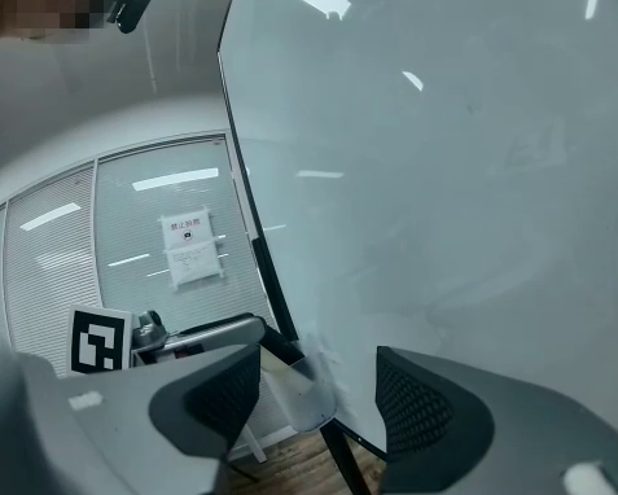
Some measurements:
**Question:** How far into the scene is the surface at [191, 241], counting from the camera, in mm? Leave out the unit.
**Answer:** 1165

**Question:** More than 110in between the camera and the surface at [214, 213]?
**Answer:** No

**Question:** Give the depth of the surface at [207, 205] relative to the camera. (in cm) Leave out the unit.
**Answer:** 127.2

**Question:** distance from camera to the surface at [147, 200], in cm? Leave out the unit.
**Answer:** 112.0

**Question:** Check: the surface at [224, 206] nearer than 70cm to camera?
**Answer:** No

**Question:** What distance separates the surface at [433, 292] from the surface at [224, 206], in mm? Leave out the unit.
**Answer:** 1423

